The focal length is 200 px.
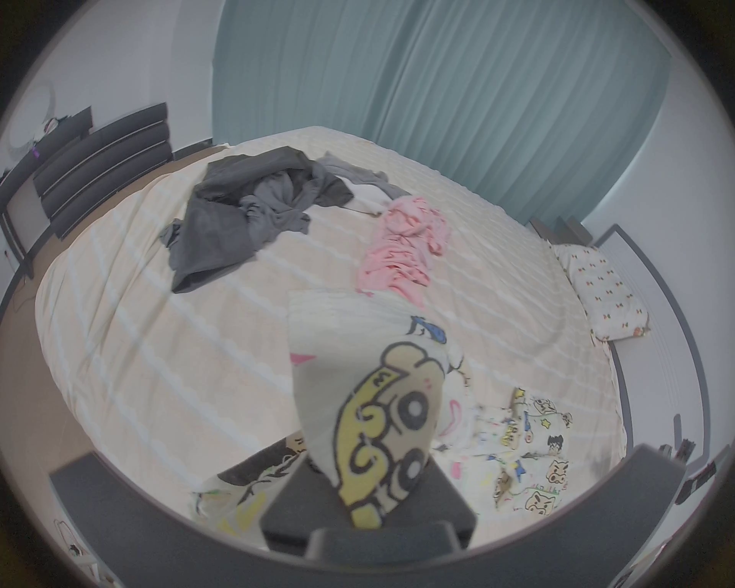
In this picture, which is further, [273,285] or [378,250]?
[378,250]

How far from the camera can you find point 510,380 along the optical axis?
0.301 m

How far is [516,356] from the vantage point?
1.108 ft

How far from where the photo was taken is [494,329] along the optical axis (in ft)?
1.195

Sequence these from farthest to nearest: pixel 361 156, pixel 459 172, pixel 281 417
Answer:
1. pixel 459 172
2. pixel 361 156
3. pixel 281 417

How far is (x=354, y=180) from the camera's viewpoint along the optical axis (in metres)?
0.425

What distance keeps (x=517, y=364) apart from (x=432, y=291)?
0.234 metres

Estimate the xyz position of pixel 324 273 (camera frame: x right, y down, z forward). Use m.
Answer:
(-0.069, -0.034, 0.325)

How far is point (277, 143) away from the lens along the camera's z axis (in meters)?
0.617

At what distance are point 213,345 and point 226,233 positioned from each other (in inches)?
6.33

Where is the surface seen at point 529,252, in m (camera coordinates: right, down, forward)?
(0.741, -0.192, 0.736)

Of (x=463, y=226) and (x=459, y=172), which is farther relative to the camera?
(x=459, y=172)

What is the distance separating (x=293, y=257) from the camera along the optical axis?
1.072 feet

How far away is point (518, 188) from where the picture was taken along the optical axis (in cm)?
106.5

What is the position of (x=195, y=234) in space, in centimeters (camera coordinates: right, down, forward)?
(-23.7, -8.3, 21.6)

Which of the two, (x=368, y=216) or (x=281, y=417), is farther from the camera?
(x=368, y=216)

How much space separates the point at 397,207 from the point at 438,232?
0.161 m

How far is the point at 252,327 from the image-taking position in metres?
0.237

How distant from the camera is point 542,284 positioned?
1.941 feet

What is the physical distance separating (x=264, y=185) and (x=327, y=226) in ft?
0.489

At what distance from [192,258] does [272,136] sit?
2.628ft

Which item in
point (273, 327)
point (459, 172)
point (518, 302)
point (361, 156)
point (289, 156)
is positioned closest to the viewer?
point (273, 327)

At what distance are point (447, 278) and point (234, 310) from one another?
1.319 feet
